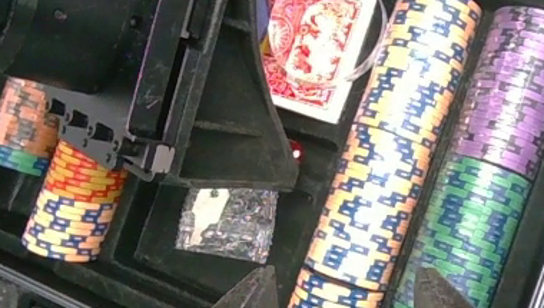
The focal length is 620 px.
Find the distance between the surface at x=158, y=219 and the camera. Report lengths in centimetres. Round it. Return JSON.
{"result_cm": 34}

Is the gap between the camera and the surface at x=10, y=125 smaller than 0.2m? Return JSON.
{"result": false}

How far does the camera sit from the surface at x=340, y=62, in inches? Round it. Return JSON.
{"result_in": 12}

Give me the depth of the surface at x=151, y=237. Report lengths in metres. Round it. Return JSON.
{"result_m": 0.34}

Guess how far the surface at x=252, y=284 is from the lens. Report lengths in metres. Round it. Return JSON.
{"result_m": 0.13}

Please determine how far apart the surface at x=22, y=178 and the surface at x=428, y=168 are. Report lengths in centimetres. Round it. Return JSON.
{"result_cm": 24}

